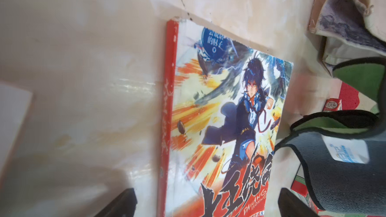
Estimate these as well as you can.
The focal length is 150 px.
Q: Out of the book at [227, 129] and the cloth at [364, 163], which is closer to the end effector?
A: The book
